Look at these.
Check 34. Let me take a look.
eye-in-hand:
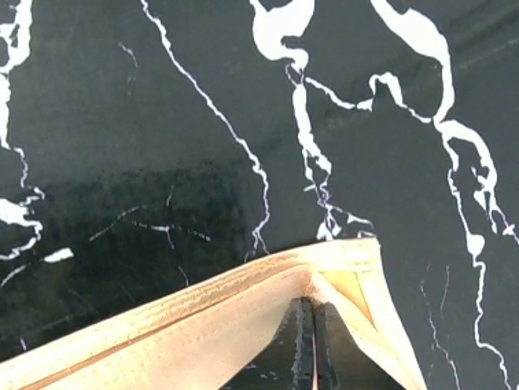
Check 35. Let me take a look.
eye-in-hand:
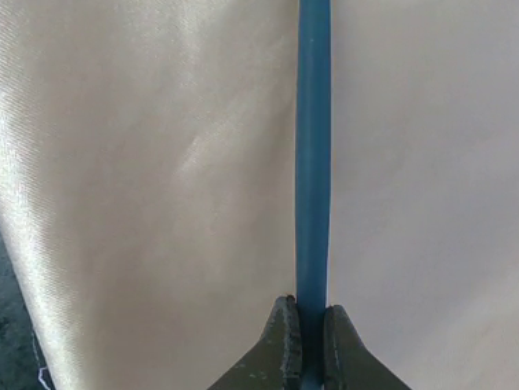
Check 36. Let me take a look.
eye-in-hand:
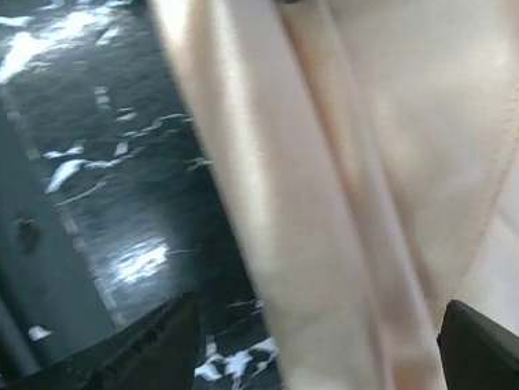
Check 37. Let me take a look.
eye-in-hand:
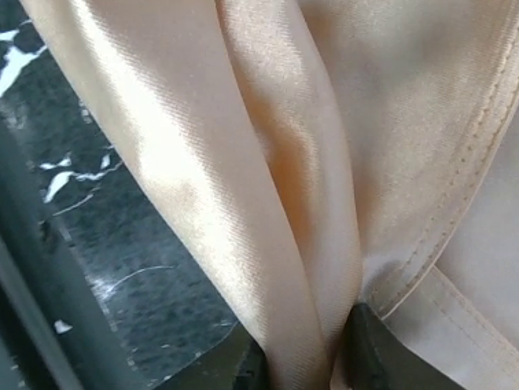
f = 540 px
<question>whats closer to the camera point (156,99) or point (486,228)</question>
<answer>point (156,99)</answer>
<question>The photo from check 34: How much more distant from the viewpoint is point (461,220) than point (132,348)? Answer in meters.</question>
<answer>0.028</answer>
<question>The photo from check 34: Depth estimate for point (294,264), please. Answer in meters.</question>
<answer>0.152</answer>
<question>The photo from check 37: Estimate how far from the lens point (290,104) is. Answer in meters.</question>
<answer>0.120</answer>
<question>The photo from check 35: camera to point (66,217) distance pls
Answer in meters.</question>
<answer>0.134</answer>
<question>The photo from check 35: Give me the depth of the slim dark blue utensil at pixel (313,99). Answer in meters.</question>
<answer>0.131</answer>
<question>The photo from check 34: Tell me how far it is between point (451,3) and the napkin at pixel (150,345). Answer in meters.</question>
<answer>0.141</answer>
